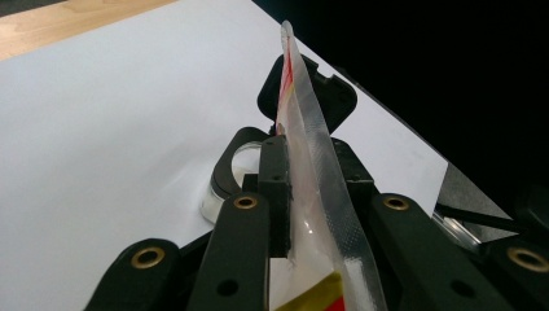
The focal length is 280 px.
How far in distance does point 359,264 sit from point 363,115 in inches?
16.30

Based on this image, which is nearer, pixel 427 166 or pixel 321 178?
pixel 321 178

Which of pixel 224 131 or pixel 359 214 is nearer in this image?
pixel 359 214

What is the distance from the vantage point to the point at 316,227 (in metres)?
0.078

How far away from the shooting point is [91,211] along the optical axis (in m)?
0.253

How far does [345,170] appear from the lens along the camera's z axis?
8.8cm

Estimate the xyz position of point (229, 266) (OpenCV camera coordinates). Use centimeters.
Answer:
(-0.9, 2.2, 5.6)

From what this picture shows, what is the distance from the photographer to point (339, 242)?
7.1 cm

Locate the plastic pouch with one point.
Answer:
[311,149]

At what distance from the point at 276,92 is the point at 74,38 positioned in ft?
0.891

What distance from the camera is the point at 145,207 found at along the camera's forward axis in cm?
27.2

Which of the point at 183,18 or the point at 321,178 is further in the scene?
the point at 183,18

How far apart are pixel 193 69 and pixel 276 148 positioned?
0.316m

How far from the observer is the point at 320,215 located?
77 millimetres

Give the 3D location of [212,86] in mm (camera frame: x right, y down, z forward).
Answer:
(-83, -93, 377)

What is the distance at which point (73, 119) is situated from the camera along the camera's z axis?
0.939ft

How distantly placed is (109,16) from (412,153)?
501 millimetres

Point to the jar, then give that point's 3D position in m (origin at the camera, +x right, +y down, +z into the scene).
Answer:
(223, 188), at (-0.041, 0.026, 0.223)

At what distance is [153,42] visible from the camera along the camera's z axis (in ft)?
1.232
